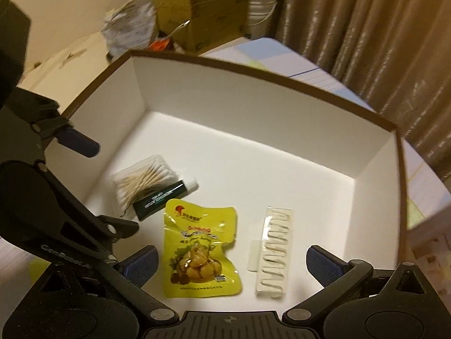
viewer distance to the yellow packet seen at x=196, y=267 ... 22.3 cm
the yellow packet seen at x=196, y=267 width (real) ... 7.0 cm
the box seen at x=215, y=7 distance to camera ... 80.1 cm
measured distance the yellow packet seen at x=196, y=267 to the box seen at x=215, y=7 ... 106.7 cm
